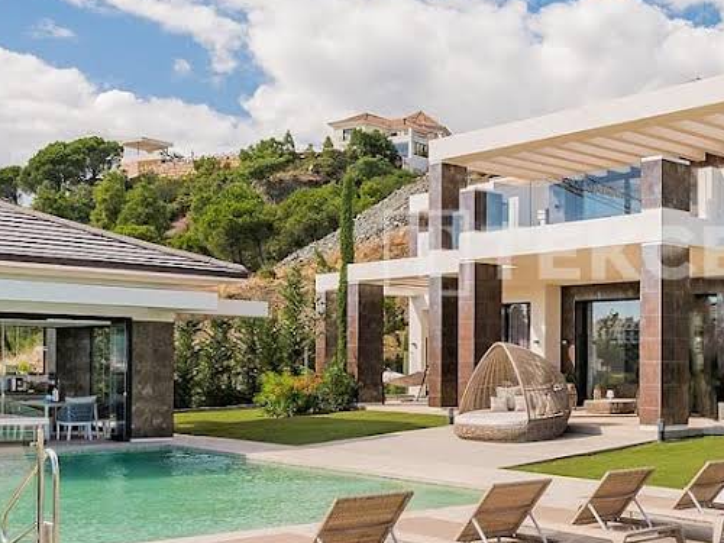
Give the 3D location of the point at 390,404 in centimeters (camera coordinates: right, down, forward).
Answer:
(89, 367, 2982)

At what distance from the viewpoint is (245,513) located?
13607 mm

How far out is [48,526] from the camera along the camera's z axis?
10295 mm

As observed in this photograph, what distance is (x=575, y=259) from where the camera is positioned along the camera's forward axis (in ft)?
81.4

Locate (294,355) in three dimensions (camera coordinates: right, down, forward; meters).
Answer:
(-1.82, 2.47, 32.36)

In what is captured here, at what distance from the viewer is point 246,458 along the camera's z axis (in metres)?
19.5

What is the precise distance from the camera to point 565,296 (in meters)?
28.6

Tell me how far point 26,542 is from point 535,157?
18139 mm

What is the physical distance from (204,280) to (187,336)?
10426 millimetres

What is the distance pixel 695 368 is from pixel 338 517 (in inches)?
736

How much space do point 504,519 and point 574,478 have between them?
279 inches

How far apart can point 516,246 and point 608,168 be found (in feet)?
19.4

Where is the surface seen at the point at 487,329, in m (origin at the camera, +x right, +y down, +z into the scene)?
(3.03, 1.38, 25.30)

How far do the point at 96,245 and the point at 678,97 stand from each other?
12.3m

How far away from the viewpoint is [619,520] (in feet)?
31.7

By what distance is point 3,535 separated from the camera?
11298 mm

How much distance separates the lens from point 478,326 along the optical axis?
25218 mm

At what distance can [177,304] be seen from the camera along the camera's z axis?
71.7 ft
